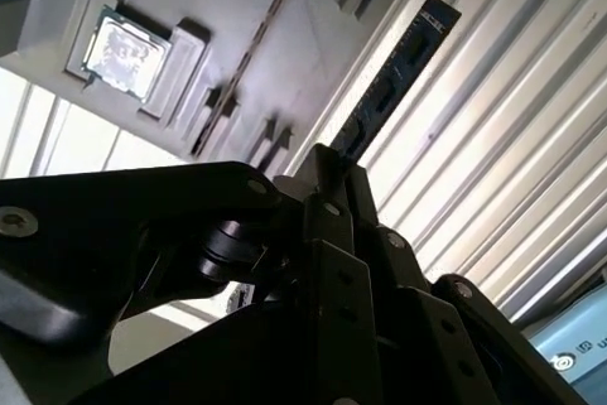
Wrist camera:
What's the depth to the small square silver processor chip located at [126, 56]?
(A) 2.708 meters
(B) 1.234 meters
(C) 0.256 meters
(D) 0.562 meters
C
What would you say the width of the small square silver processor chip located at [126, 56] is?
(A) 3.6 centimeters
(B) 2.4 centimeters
A
